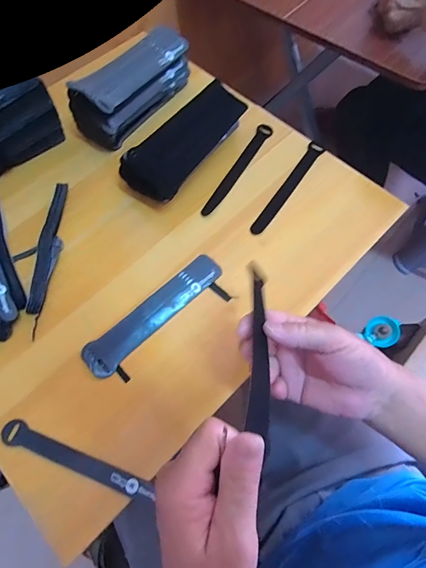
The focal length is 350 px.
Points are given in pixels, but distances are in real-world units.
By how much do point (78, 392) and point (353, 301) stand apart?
0.80 m

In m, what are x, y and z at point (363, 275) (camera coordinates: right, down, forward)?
(0.425, -0.025, 0.992)

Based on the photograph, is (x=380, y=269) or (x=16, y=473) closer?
(x=16, y=473)

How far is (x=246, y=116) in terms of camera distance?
1.899 ft

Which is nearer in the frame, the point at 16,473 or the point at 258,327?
the point at 258,327

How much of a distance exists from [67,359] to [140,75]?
1.362ft

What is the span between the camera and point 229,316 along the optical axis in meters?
0.44

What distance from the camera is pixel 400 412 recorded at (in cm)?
29.9

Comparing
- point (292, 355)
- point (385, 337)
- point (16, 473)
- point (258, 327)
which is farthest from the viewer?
point (385, 337)

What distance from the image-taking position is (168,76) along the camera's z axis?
1.856 ft

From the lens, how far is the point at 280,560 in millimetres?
370

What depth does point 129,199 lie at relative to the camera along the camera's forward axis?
530 mm

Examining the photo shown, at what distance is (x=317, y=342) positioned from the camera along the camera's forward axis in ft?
0.95

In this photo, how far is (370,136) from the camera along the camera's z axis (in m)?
0.83

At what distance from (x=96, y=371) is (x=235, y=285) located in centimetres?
20.0

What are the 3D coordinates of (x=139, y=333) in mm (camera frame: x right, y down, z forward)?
(-92, 62, 437)

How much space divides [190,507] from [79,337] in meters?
0.28

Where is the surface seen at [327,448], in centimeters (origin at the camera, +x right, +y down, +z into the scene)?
(15.0, 21.6, 46.2)

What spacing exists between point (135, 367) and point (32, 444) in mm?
135

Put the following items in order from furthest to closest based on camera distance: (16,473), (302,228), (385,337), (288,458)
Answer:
(385,337), (302,228), (288,458), (16,473)

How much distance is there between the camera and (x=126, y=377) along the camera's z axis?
0.42 meters

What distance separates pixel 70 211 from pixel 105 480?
36.2 cm
